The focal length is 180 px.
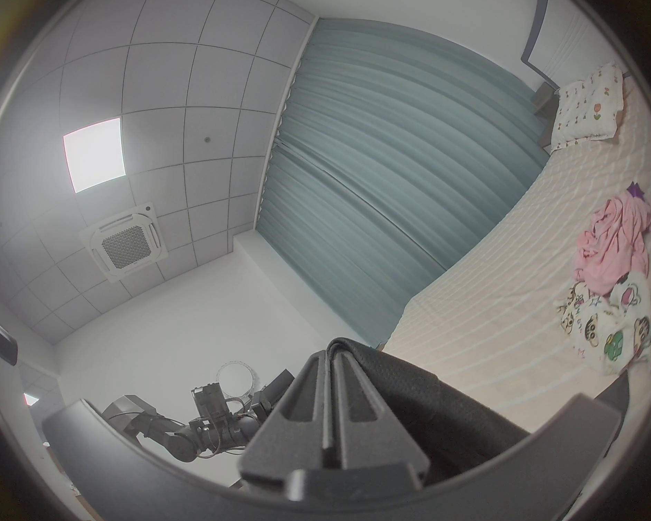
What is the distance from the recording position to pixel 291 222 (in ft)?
8.244

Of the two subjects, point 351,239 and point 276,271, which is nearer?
point 351,239

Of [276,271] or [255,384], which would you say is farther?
[276,271]

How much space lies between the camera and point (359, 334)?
8.430 feet

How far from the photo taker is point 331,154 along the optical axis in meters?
1.727

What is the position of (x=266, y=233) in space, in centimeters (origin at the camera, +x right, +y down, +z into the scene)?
(-101.6, -47.1, 299.4)

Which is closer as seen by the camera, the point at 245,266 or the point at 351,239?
the point at 351,239

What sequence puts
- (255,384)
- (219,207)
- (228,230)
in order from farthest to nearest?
(228,230) → (219,207) → (255,384)

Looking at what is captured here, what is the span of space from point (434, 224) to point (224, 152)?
2.377 meters

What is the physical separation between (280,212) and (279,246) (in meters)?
0.610

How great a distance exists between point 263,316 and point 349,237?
174.4 centimetres

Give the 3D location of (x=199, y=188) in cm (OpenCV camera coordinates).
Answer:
(-154.7, -87.7, 183.2)

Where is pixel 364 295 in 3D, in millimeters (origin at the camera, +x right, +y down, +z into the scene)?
(494, 437, 2216)

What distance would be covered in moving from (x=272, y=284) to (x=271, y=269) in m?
0.268

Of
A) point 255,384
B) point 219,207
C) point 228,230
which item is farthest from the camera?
point 228,230

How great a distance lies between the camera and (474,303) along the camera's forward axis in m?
0.601

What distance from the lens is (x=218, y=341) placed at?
84.36 inches

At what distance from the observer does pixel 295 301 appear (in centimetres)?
262.6

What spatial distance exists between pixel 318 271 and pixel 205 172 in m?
1.973

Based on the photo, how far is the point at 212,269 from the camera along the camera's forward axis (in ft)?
8.988

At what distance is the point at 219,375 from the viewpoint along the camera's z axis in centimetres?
187.3

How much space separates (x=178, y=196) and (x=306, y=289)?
2.190 meters

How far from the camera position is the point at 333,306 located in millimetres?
2675
